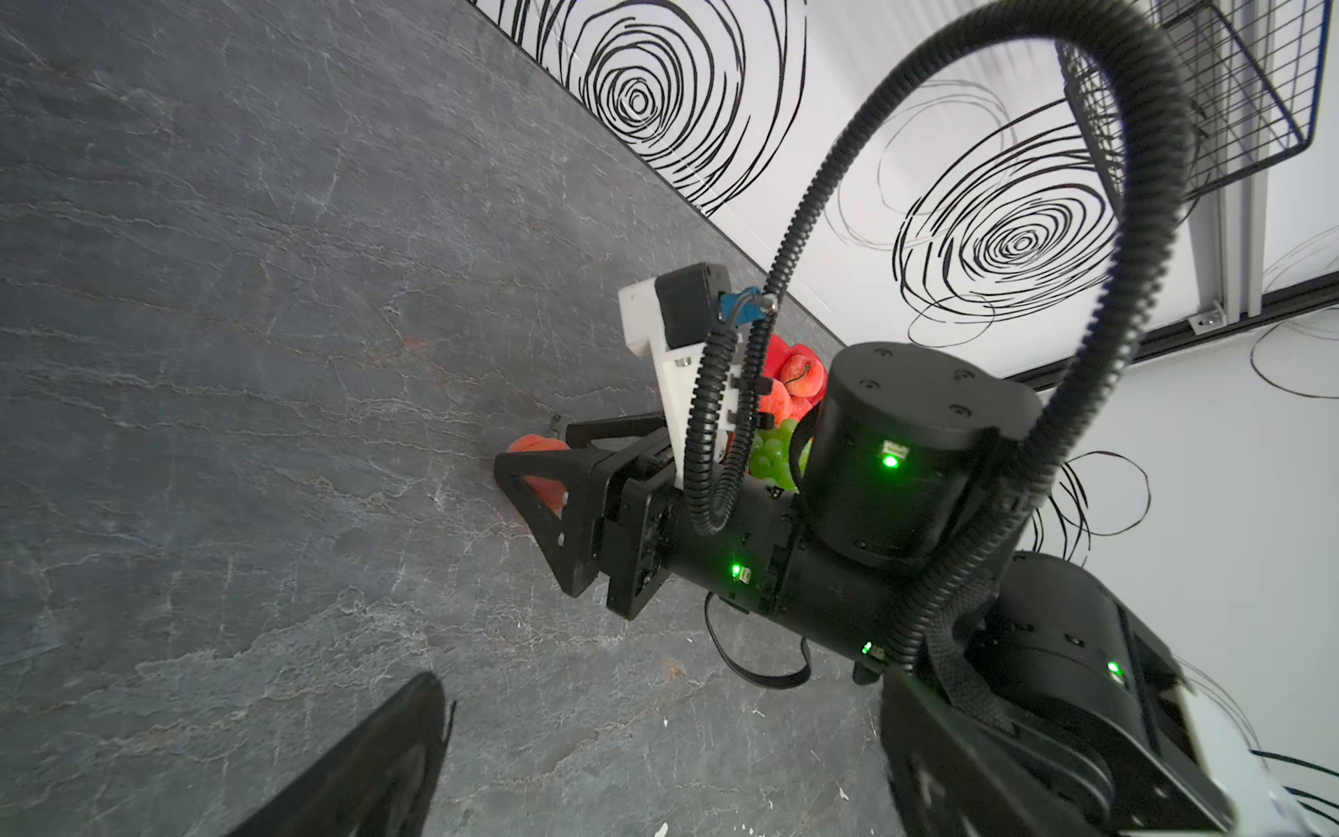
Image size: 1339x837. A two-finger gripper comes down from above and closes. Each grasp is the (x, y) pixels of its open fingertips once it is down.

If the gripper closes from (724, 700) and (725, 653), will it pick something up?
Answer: No

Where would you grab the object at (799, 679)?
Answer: [[758, 704], [759, 660]]

